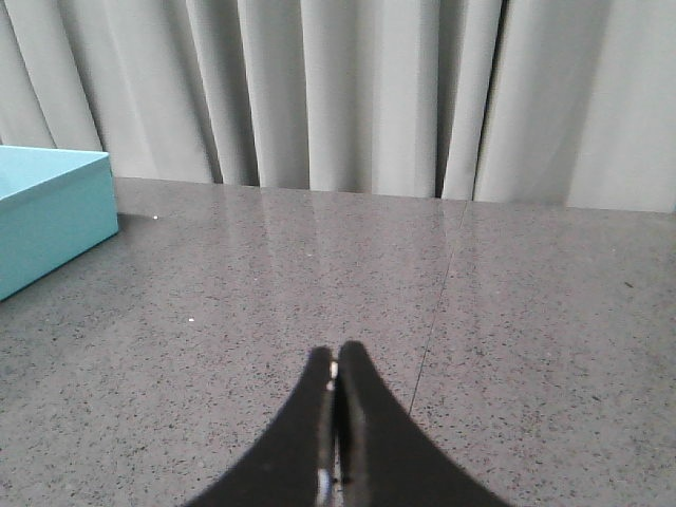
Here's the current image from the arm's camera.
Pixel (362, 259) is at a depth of 57.6 cm.
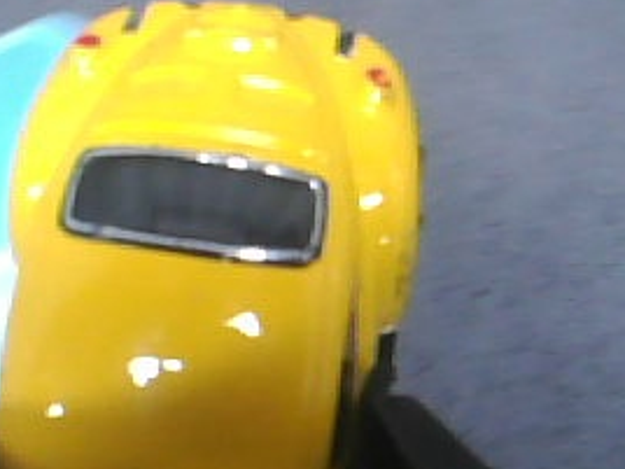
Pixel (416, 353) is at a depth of 36.8 cm.
